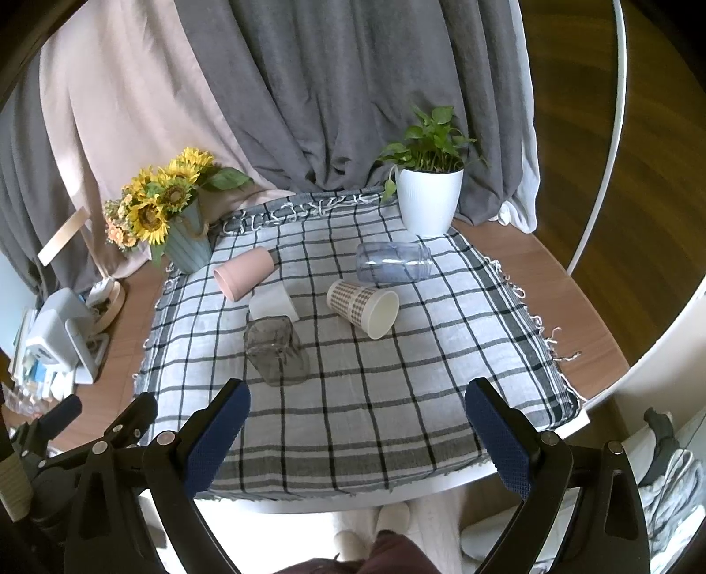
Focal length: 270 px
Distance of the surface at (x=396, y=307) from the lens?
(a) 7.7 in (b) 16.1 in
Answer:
b
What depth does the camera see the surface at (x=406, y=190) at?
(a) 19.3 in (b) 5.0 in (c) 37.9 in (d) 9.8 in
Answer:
a
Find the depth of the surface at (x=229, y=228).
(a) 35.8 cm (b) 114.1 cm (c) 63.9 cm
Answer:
c
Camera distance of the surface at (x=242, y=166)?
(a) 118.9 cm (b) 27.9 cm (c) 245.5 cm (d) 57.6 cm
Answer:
d
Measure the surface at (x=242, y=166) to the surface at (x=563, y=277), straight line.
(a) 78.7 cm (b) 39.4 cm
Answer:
a
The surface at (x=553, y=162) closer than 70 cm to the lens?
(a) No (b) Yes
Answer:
b
